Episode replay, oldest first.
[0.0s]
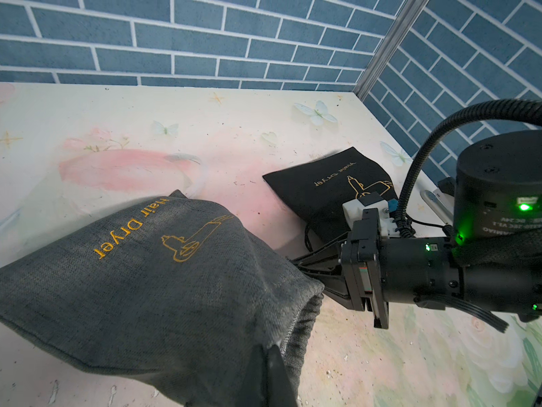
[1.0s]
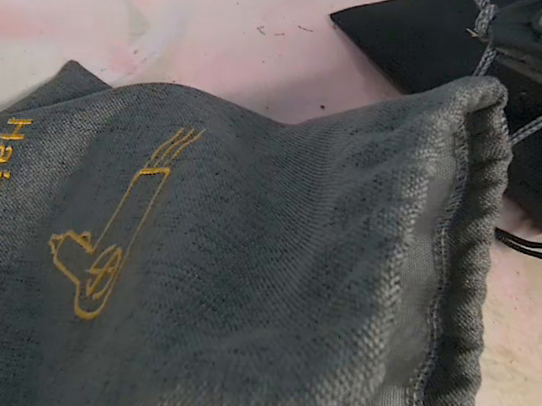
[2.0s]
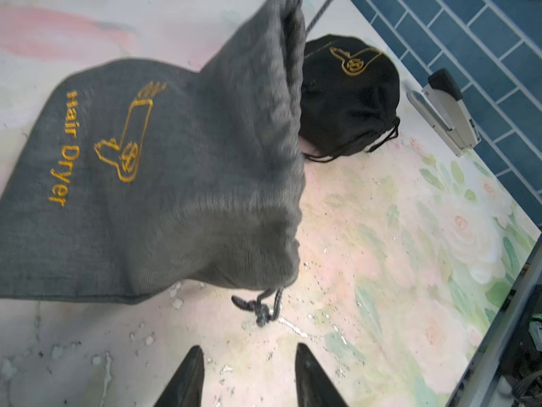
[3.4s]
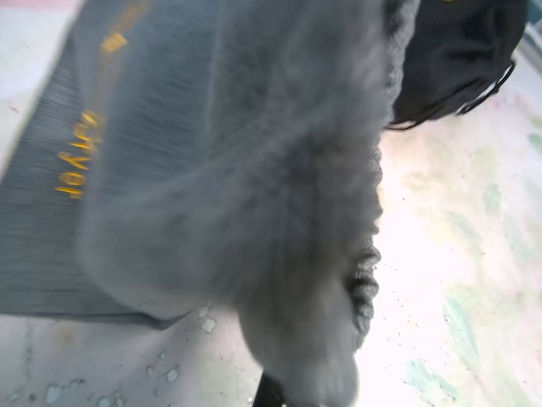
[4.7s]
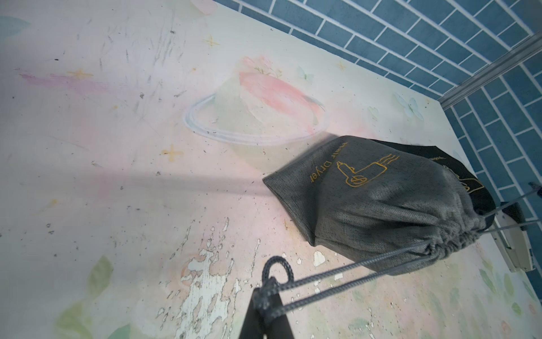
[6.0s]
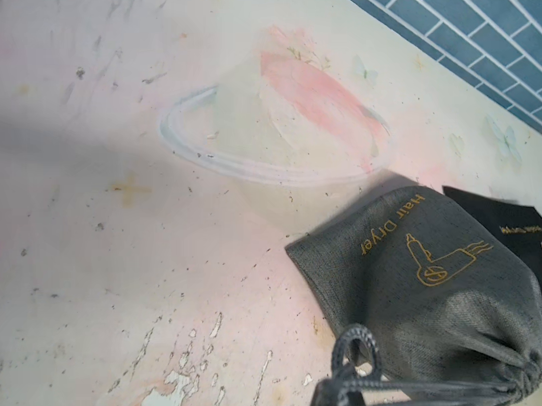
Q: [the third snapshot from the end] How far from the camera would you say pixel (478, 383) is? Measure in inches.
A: 6.3 in
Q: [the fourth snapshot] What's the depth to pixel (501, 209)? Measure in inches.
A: 8.9 in
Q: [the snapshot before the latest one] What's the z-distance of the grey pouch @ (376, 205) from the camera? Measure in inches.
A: 7.5 in
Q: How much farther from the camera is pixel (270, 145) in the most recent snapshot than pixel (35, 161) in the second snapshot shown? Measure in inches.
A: 2.1 in
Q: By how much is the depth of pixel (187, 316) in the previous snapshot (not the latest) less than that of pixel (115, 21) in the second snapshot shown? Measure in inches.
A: 5.7 in
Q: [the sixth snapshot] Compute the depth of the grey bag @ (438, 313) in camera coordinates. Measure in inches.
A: 8.5 in
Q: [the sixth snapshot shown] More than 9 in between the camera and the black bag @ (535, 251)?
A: yep
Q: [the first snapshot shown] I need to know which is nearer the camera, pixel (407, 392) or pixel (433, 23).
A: pixel (407, 392)
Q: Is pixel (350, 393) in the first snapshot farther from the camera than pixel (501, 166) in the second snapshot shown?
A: yep
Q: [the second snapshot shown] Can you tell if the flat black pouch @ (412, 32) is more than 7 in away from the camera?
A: yep
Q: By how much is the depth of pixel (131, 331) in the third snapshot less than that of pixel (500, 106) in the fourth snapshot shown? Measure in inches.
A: 5.1 in
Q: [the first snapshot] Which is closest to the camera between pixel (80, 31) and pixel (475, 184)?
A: pixel (475, 184)
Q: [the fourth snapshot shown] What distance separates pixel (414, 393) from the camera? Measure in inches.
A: 5.9 in
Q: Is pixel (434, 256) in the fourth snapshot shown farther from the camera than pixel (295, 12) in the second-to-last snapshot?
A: nope
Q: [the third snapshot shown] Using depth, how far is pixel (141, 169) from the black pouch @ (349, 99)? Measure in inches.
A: 8.7 in
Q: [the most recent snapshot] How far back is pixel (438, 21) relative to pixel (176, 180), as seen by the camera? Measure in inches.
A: 8.5 in
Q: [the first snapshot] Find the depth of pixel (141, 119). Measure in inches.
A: 14.8 in
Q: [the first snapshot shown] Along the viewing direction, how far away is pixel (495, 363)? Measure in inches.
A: 13.8 in
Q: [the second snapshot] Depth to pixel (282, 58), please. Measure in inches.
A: 13.7 in
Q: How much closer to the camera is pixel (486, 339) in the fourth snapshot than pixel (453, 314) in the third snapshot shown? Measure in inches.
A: 4.9 in
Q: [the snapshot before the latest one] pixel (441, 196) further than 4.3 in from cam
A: yep
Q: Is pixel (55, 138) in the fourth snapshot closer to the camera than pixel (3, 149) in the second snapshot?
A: yep
